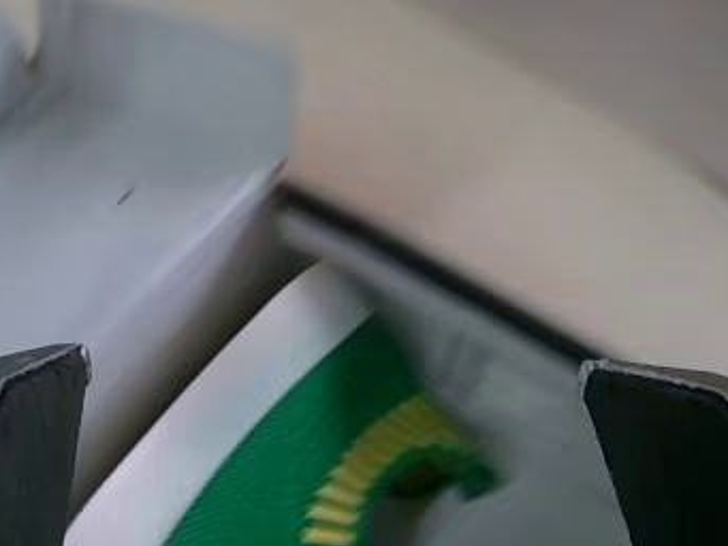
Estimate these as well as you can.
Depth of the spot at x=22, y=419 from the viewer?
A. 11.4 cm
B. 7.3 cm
B. 7.3 cm
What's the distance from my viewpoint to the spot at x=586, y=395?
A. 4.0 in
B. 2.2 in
A. 4.0 in
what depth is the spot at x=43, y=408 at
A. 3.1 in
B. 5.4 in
A. 3.1 in
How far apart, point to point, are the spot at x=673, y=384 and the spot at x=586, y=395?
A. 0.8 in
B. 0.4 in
A. 0.8 in
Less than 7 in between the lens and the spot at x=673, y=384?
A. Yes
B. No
A. Yes
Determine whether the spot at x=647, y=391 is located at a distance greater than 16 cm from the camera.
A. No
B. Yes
A. No
